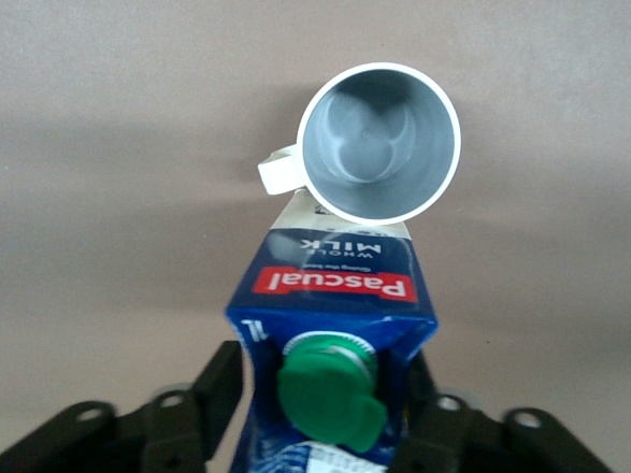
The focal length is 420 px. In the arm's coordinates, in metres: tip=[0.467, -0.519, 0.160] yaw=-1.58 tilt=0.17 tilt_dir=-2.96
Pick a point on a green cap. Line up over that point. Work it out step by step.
Green cap: at (326, 378)
Spot straight below the gripper: (321, 377)
Gap right in the picture ≈ 0.004 m
Gap up in the picture ≈ 0.024 m
Picture right, in the arm's axes = (cos(yaw), sin(yaw)) = (cos(-1.58), sin(-1.58)) = (-0.009, -1.000)
Picture up, in the arm's axes = (-sin(yaw), cos(yaw)) = (1.000, -0.009)
Move = gap right · picture right + gap up · picture up = 0.004 · (-0.009, -1.000) + 0.024 · (1.000, -0.009) = (0.024, -0.004) m
New position = tip + move = (0.467, -0.519) + (0.024, -0.004) = (0.491, -0.523) m
Distance to move = √(0.024² + (-0.004)²) = 0.024 m
Lined up to begin with (within 0.02 m)? 0.024 ≥ 0.02, so no
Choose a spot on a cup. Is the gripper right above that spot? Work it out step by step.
Cup: at (376, 151)
Spot straight below the gripper: (321, 377)
Gap right in the picture ≈ 0.038 m
Gap up in the picture ≈ 0.074 m
Picture right, in the arm's axes = (cos(yaw), sin(yaw)) = (cos(-1.58), sin(-1.58)) = (-0.009, -1.000)
Picture up, in the arm's axes = (-sin(yaw), cos(yaw)) = (1.000, -0.009)
Move = gap right · picture right + gap up · picture up = 0.038 · (-0.009, -1.000) + 0.074 · (1.000, -0.009) = (0.074, -0.039) m
New position = tip + move = (0.467, -0.519) + (0.074, -0.039) = (0.541, -0.558) m
Distance to move = √(0.074² + (-0.039)²) = 0.084 m
Lined up (within 0.02 m)? 0.084 ≥ 0.02, so no
